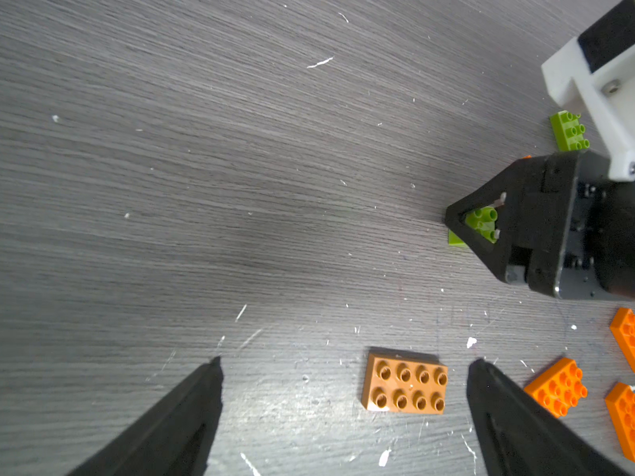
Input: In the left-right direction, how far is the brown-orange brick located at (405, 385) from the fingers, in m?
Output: right 0.047 m
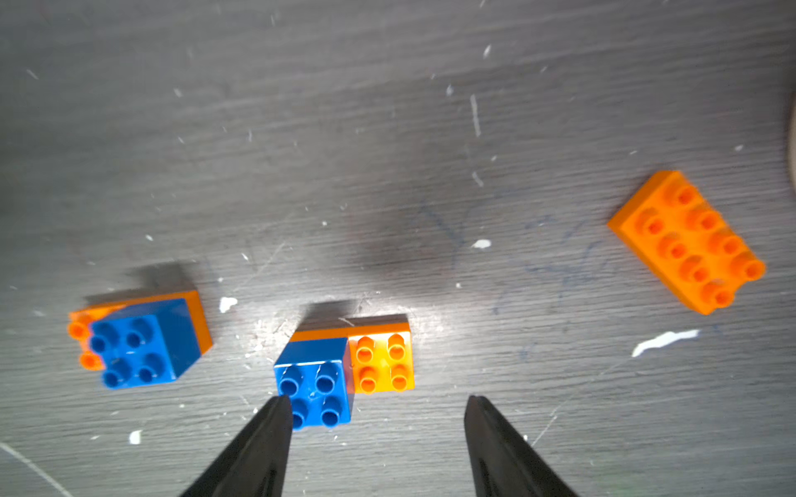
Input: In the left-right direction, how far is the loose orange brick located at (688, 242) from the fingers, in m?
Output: right 0.131 m
